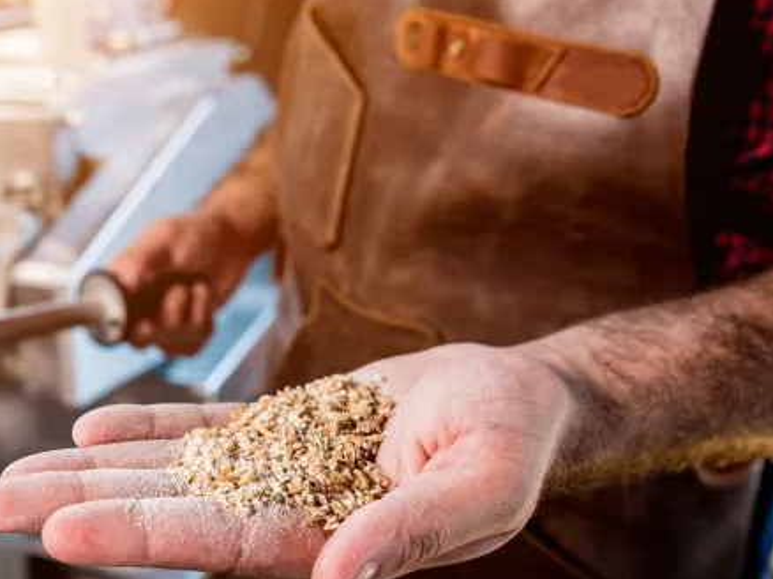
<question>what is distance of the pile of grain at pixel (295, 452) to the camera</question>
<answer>~36 centimetres</answer>
